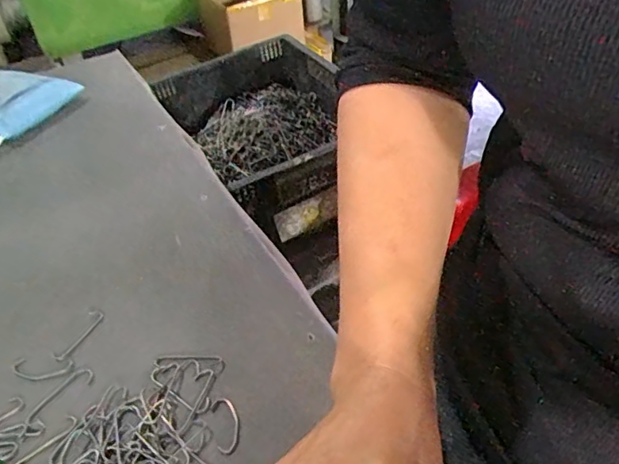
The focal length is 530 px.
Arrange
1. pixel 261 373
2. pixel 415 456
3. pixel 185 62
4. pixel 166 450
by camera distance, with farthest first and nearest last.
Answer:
pixel 185 62 → pixel 261 373 → pixel 166 450 → pixel 415 456

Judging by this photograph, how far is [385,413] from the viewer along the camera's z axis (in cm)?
20.8

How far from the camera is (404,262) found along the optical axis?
0.838ft

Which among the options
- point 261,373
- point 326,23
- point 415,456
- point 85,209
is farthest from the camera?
point 326,23

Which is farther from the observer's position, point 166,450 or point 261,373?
point 261,373

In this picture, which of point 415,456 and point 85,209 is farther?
point 85,209

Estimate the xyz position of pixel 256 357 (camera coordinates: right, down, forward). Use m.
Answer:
(-0.031, 0.074, 0.309)

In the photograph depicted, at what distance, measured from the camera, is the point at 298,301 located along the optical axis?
0.339 meters

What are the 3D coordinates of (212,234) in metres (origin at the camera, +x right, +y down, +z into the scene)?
(-0.074, 0.002, 0.406)

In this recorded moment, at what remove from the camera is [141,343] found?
1.051 feet

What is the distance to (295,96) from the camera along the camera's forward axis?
2.693ft

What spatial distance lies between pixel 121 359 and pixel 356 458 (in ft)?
0.591

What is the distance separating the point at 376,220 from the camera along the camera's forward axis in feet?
0.881

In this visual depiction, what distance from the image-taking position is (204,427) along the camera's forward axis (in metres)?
0.275

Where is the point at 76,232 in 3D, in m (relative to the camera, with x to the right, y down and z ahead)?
(-0.189, 0.000, 0.423)

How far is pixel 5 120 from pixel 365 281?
0.487 metres

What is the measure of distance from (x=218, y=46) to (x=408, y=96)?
190.5 cm

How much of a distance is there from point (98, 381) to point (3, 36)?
2.442 metres

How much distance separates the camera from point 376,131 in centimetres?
29.8

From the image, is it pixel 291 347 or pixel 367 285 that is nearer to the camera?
pixel 367 285

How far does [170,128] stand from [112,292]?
9.67 inches

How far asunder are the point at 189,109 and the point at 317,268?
32.2 centimetres

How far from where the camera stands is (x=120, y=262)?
1.287ft
